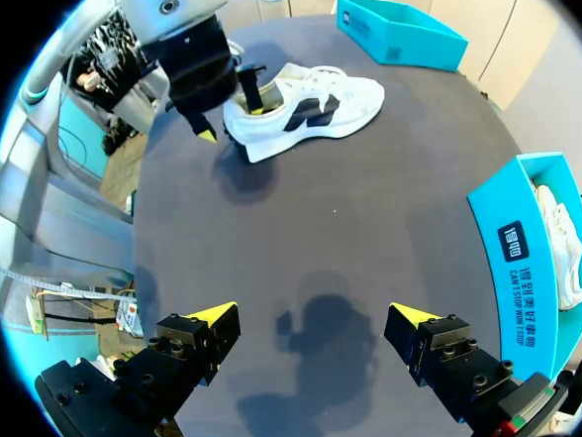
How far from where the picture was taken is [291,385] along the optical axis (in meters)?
0.227

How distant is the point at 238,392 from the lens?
0.231m

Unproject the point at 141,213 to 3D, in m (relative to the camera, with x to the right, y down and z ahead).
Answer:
(-0.322, -0.016, 0.362)

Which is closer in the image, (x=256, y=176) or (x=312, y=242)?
(x=312, y=242)

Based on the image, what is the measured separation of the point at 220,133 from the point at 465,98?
0.630 metres

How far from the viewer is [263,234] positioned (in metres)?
0.304

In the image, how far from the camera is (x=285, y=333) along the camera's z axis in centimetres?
25.5

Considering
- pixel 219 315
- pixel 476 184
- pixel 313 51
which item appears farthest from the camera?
pixel 313 51

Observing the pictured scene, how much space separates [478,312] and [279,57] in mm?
743

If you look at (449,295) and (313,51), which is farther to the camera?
(313,51)

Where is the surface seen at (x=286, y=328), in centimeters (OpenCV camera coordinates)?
(-0.9, 14.9, 25.7)

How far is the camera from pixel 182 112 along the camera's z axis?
16.6cm

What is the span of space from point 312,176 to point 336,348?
0.839 feet

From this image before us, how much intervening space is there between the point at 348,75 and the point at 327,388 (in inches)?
24.21

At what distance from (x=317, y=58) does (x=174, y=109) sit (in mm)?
409

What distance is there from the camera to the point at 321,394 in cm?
21.6

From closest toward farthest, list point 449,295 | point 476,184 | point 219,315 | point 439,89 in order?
1. point 219,315
2. point 449,295
3. point 476,184
4. point 439,89

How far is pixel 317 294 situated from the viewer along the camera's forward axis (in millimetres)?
265

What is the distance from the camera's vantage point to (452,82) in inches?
14.48

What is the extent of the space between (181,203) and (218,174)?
0.087 meters

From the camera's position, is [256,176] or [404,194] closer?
[404,194]

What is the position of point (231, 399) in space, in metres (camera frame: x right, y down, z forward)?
(-0.107, 0.282, 0.228)

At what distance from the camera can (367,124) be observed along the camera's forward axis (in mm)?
341
